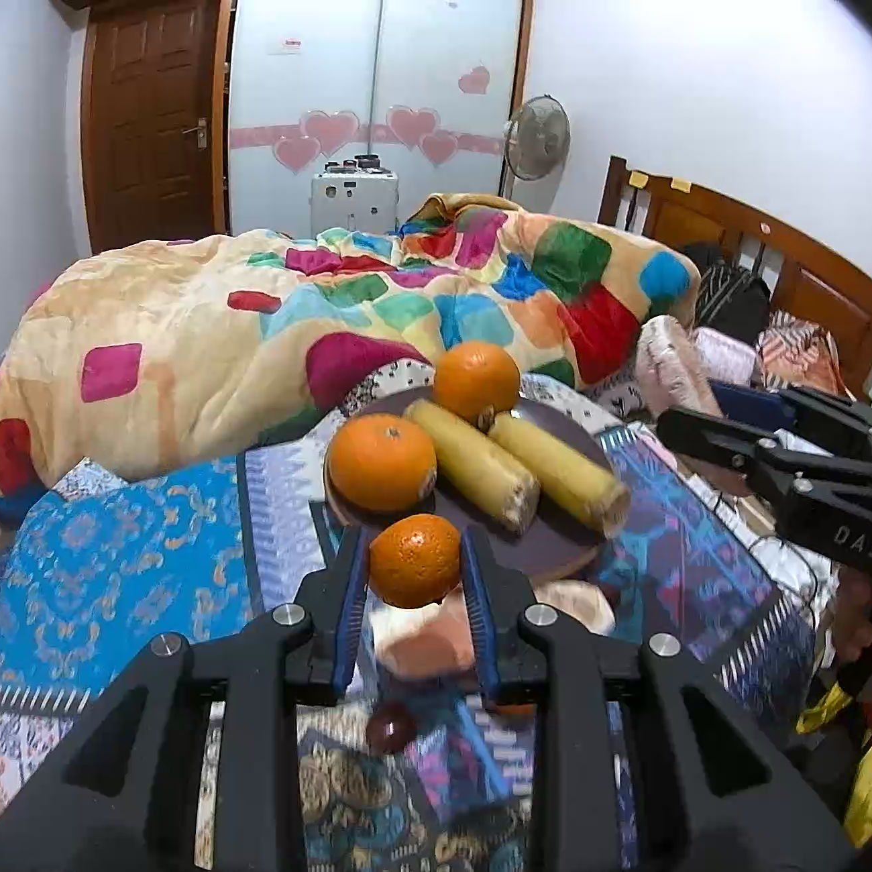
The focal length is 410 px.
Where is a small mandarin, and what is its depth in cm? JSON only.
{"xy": [414, 561], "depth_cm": 11.0}
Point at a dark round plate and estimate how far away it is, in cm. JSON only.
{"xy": [557, 547], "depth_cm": 22.5}
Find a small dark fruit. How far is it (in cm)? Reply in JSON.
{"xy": [390, 733], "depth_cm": 14.2}
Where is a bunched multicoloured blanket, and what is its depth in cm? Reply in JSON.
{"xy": [282, 336], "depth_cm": 44.8}
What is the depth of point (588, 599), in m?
0.18
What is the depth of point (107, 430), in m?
0.39
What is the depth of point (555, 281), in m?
0.70
